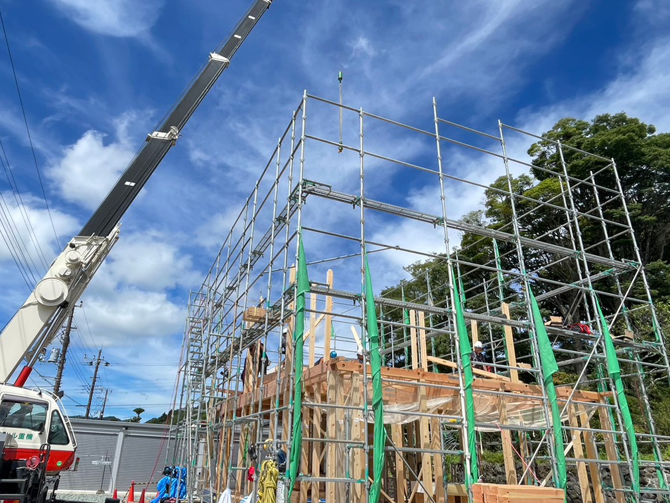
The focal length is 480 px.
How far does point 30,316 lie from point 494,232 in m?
9.83

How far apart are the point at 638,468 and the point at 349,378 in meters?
6.24

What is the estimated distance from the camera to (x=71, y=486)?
17.4 meters

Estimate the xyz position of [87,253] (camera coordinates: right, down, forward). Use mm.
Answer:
(-5230, 60, 9579)

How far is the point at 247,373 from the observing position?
1143cm

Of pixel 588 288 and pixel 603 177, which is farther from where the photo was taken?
pixel 603 177

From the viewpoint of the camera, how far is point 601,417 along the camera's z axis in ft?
36.3

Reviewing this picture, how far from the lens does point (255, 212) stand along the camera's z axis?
465 inches

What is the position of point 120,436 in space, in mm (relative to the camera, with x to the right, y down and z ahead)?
(-8859, 7655, 18452)

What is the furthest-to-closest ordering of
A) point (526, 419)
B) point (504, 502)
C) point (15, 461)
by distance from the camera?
point (526, 419) → point (15, 461) → point (504, 502)

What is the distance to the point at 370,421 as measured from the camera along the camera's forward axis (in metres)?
8.87

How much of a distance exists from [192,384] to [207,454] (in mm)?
2159

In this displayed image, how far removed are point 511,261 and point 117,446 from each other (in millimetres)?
19314

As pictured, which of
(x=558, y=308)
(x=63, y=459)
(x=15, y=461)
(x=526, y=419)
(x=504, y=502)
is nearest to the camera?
(x=504, y=502)

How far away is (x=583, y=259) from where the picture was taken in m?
11.5

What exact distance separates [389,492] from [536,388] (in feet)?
20.9

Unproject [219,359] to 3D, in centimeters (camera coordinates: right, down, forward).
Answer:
(-332, 308, 1313)

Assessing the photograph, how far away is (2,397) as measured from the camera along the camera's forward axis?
7.58 meters

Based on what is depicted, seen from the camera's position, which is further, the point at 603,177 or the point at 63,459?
the point at 603,177

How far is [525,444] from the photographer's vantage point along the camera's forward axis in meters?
11.2

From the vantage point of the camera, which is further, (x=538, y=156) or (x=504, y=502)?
(x=538, y=156)

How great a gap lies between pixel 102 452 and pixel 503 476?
1498 cm

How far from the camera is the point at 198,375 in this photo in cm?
1483
